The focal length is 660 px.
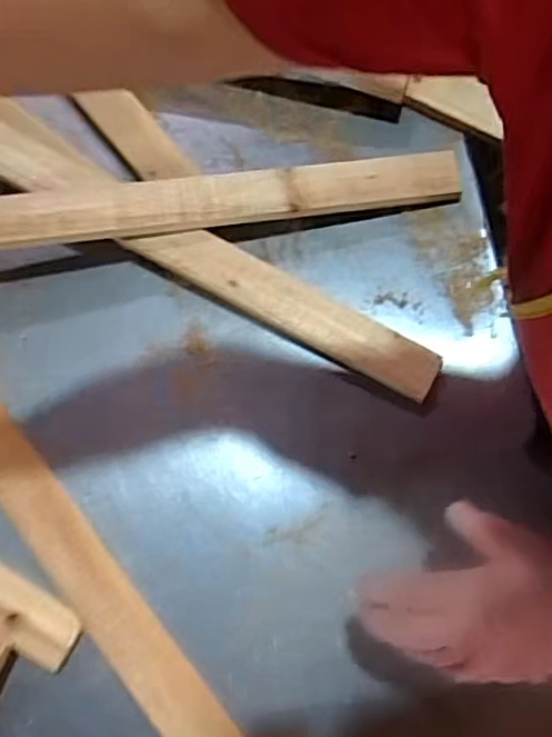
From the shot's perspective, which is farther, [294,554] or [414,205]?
[414,205]

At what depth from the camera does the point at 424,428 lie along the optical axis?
61.6 cm

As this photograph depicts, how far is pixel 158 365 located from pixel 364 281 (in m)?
0.222

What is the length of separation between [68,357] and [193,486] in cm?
18.2

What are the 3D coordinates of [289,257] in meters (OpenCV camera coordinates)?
(0.016, -0.114, 0.689)

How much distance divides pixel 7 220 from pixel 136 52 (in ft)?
1.319

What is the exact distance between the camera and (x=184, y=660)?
55.9 centimetres

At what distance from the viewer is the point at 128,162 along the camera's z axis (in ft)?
2.218

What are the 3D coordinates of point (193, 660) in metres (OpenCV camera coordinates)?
(-0.068, 0.250, 0.560)

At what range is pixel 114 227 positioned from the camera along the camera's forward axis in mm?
652

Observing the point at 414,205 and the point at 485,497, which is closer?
the point at 485,497

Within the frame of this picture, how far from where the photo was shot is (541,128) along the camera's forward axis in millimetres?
242

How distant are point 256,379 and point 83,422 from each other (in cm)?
16.7

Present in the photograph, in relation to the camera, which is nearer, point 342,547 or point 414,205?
point 342,547

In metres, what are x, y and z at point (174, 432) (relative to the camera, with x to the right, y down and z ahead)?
(-0.094, 0.062, 0.633)

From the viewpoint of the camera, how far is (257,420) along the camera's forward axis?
63.6cm

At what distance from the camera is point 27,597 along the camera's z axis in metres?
0.587

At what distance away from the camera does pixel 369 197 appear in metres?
0.667

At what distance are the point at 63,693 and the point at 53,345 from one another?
0.321 metres

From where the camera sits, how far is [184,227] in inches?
25.89

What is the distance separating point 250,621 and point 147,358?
0.874 feet
